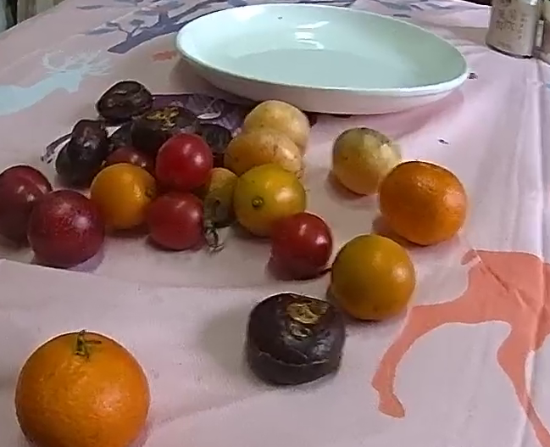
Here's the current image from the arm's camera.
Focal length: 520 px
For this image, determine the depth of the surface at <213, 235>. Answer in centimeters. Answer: 26.6 centimeters.
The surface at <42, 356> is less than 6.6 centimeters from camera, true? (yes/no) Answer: No.
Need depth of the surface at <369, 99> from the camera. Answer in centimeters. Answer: 35.3 centimeters.
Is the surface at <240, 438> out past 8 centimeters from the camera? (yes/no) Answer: Yes.
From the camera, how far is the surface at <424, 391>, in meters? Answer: 0.192 meters.
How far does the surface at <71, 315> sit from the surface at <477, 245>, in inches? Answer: 8.2 inches.
